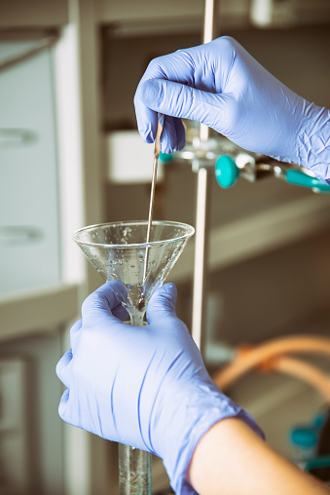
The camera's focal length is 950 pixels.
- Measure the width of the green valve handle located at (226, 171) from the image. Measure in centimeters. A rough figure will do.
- 2 centimeters
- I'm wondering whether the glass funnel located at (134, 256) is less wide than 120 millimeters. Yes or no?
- yes
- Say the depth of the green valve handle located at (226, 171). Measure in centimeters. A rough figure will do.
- 84 centimeters
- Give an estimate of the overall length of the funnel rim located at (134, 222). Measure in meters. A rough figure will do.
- 0.09 meters
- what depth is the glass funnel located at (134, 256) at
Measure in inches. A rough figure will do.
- 27 inches
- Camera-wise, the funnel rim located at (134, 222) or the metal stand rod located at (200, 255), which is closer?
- the funnel rim
